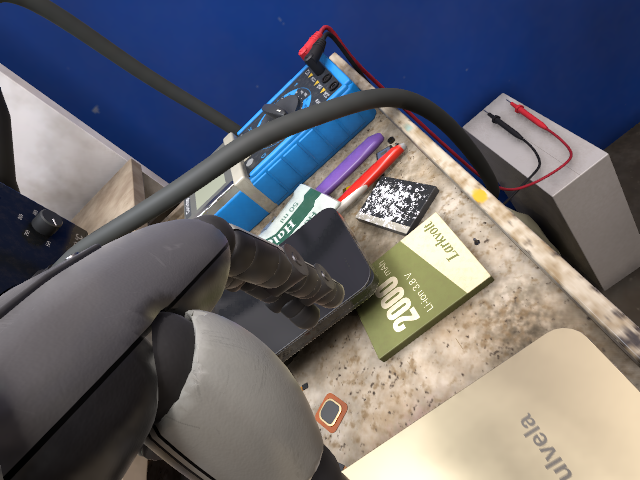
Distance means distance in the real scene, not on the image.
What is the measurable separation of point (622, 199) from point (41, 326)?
0.790 m

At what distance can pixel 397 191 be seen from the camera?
0.929ft

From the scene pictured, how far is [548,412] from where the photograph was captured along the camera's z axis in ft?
0.531

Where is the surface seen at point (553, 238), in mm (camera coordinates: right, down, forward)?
(442, -3, 859)

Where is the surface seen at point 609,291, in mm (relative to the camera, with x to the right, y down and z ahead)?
(516, 92, 809)

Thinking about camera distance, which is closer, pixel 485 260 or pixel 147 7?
pixel 485 260

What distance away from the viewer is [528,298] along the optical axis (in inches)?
7.85

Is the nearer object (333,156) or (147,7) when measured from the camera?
(333,156)

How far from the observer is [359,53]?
703mm

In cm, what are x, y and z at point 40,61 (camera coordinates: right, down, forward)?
(-36.7, -23.4, 59.6)

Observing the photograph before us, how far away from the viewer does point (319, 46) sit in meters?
0.364

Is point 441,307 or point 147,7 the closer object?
point 441,307

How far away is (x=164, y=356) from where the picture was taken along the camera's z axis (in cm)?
7.2

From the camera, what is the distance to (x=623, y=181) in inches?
35.35

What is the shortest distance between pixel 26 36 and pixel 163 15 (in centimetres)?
17.2

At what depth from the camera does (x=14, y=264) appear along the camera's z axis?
31.4 centimetres

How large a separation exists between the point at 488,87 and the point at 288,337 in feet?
2.342

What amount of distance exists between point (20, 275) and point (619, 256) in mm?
839

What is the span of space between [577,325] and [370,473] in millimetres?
104

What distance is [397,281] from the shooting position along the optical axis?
0.245 meters

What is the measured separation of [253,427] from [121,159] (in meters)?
0.448

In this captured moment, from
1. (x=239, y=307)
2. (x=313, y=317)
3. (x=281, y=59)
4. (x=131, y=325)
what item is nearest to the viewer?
(x=131, y=325)

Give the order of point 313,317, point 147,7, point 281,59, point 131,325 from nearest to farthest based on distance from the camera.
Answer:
1. point 131,325
2. point 313,317
3. point 147,7
4. point 281,59
